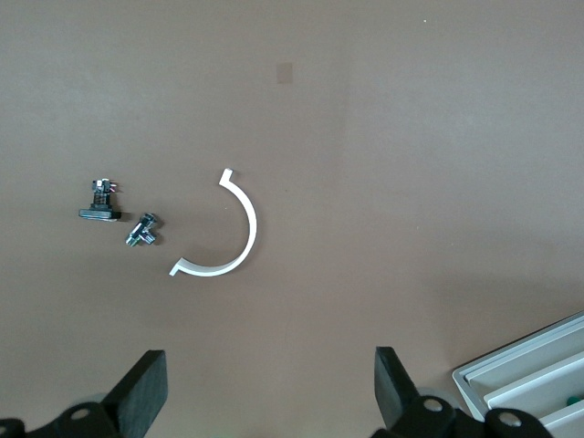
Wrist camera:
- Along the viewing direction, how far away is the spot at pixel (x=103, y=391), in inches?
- 25.3 inches
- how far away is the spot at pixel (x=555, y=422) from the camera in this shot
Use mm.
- 465 millimetres
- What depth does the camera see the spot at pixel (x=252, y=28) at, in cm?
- 51.5 centimetres
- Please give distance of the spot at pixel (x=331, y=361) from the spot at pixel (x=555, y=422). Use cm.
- 32.0 centimetres
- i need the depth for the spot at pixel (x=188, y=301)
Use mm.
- 604 millimetres
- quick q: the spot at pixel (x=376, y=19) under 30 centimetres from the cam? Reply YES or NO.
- NO
